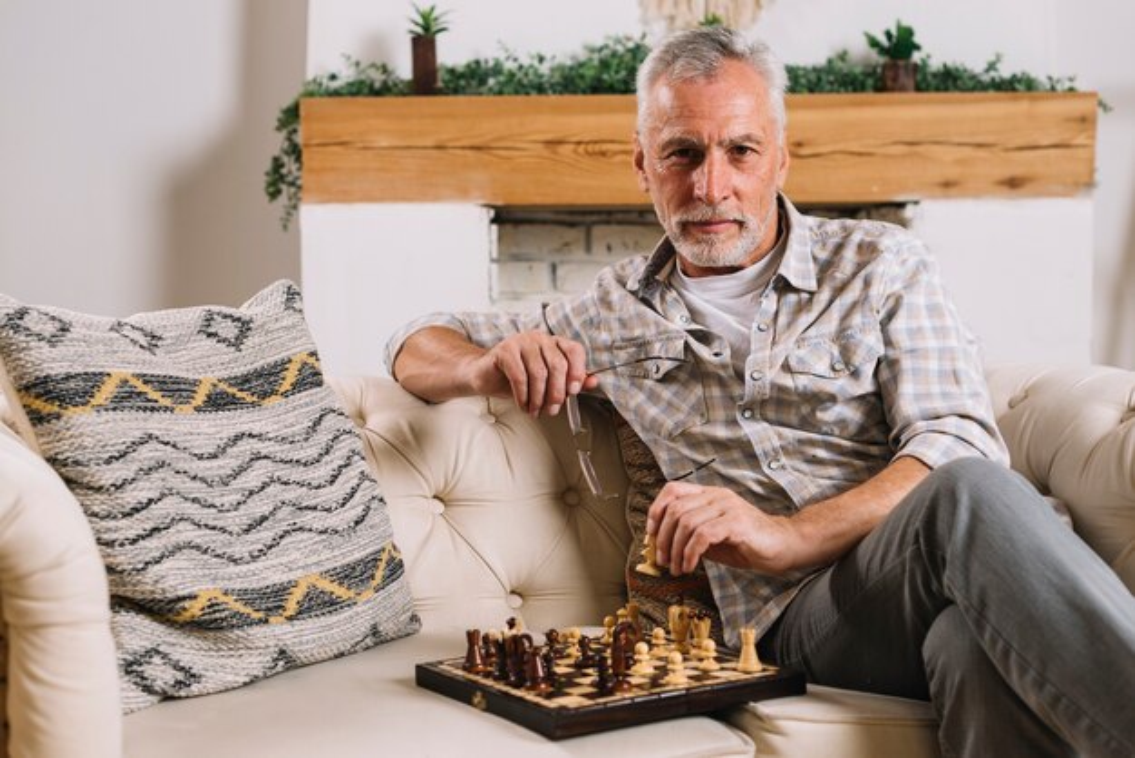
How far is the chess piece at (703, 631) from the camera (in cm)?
151.7
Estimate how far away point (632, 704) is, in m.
1.37
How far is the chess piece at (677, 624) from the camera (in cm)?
156.5
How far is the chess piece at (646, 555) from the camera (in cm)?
159.4
